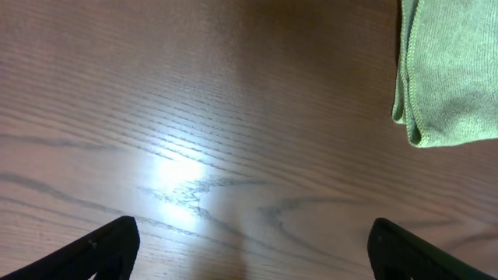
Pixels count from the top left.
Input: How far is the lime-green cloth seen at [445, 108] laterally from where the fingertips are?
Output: right by 17 centimeters
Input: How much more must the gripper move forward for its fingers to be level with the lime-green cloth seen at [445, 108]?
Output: ~14 centimeters
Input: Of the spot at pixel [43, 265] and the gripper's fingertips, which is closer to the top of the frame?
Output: the gripper's fingertips
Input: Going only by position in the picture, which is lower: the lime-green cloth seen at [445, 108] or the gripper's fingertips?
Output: the gripper's fingertips
